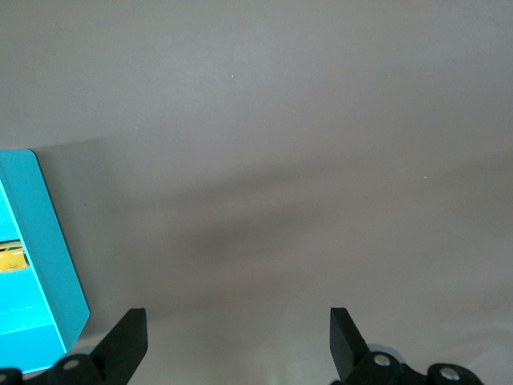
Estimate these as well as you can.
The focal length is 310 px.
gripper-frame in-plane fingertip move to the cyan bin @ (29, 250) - Left 0.296 metres / down 0.032 metres.
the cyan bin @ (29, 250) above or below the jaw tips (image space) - Above.
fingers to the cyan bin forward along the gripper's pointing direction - 0.243 metres.
